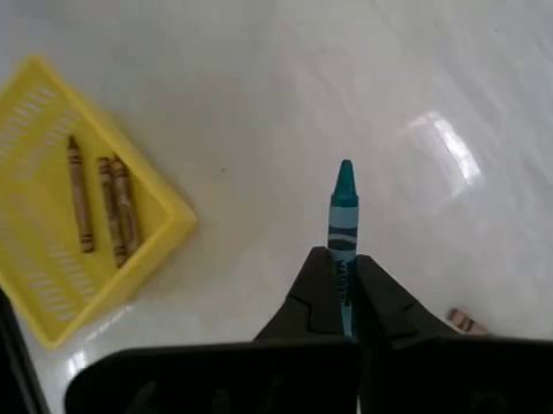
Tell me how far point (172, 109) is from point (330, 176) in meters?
0.131

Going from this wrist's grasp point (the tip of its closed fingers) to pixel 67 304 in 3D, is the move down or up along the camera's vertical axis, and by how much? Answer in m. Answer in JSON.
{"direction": "down", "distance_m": 0.044}

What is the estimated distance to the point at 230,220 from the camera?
10.34 inches

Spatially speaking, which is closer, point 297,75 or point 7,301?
point 297,75

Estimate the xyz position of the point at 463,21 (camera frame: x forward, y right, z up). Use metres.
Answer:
(0.226, 0.118, 0.117)

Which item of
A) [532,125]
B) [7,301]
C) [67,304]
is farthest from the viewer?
[7,301]

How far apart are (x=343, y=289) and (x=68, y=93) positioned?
23.5 centimetres

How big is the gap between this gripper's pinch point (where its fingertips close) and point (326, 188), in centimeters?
14.1

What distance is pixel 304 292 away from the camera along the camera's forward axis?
0.078 m

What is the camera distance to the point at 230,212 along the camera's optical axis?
0.263 metres

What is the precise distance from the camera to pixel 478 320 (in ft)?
0.681

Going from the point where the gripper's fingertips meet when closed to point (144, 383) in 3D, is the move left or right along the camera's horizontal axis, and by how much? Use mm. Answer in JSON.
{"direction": "left", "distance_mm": 33}

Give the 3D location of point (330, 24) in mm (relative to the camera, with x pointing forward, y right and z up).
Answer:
(253, 37, 125)

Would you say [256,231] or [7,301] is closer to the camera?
[256,231]

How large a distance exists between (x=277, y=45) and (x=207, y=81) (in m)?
0.057

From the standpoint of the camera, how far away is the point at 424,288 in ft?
0.718

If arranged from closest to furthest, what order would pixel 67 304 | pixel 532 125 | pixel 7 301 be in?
pixel 532 125, pixel 67 304, pixel 7 301

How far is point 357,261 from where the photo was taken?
97mm

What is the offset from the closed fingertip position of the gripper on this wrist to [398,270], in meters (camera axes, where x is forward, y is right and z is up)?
(0.117, 0.055, -0.020)

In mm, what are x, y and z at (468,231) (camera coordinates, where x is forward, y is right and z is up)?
(214, 115, -15)

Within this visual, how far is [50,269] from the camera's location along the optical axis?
26.6 centimetres

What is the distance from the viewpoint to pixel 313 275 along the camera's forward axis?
0.087 meters

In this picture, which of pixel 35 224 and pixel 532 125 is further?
pixel 35 224

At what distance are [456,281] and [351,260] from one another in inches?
5.86

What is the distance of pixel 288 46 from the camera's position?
26.1cm

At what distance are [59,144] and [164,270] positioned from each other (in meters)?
0.135

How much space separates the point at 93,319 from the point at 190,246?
0.073m
